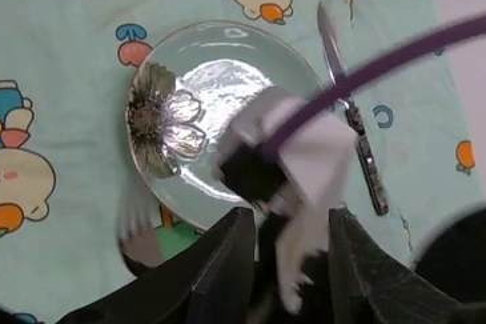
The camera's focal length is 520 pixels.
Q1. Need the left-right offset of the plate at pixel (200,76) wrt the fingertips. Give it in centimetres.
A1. left 9.3

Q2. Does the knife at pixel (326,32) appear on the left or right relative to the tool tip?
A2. right

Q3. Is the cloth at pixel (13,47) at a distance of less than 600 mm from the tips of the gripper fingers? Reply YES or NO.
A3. YES

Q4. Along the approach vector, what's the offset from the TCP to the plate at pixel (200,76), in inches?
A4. 11.0

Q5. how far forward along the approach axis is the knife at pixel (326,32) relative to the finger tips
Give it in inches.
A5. 14.8

